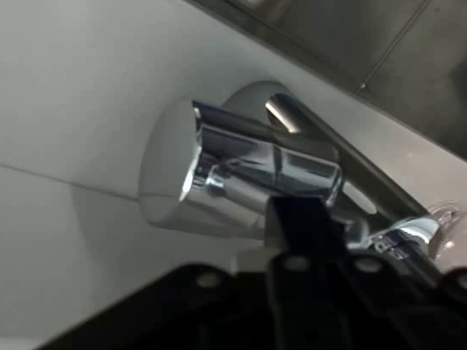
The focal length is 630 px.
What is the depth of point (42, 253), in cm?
23.2
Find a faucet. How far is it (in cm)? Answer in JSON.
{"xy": [237, 153], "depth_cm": 22.1}
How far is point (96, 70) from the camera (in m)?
0.262
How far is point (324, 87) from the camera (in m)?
0.337
